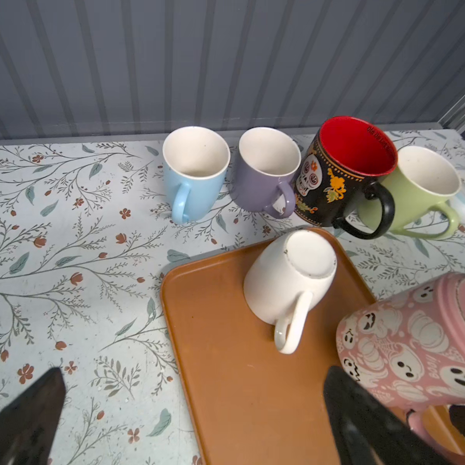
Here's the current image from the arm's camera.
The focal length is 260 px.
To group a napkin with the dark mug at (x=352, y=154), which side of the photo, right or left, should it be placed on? Right
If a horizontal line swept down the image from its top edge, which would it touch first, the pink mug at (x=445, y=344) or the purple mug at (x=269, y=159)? The purple mug
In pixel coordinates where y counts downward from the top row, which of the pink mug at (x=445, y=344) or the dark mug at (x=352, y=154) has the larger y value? The pink mug
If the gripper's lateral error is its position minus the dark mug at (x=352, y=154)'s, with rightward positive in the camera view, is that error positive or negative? Negative
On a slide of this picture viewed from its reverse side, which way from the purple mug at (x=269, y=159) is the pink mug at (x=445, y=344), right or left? Left
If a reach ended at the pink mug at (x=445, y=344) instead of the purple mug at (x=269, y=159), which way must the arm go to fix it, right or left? Left
